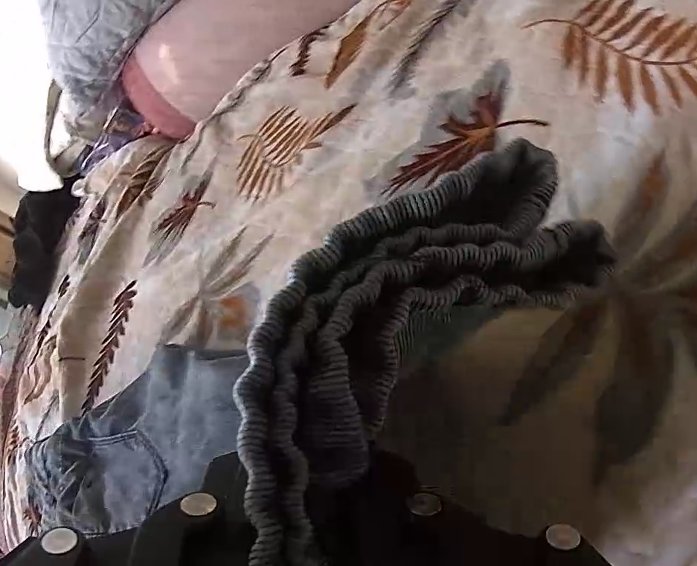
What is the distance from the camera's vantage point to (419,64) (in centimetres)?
38.4

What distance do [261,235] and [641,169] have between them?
1.057 ft

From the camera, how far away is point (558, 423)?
0.188 meters

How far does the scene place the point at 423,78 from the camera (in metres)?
0.369

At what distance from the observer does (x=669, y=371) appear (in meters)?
0.164

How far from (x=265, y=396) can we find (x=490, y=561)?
5.4 cm

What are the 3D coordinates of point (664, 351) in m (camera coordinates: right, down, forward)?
(0.144, 0.029, 0.168)

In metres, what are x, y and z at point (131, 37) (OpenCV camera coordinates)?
(-0.353, -0.418, 0.623)

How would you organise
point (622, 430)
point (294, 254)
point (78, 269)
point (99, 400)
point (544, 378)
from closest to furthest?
point (622, 430) < point (544, 378) < point (294, 254) < point (99, 400) < point (78, 269)

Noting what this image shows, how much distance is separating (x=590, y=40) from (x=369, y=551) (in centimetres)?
34.7

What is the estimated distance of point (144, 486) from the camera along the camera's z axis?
0.330 metres

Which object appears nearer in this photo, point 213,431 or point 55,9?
point 213,431

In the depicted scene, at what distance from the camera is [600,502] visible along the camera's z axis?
159 millimetres

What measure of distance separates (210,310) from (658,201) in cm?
37.3

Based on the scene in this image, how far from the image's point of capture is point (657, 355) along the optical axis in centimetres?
17.0

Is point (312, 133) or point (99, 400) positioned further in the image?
point (99, 400)

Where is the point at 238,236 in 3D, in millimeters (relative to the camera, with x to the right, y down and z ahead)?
(-109, -47, 446)

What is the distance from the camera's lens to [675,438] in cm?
14.9

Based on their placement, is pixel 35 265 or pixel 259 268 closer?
pixel 259 268

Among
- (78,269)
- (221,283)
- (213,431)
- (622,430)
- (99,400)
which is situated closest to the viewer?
(622,430)

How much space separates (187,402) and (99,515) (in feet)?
0.506

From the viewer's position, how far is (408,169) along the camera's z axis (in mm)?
334

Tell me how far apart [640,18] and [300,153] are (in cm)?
33.1
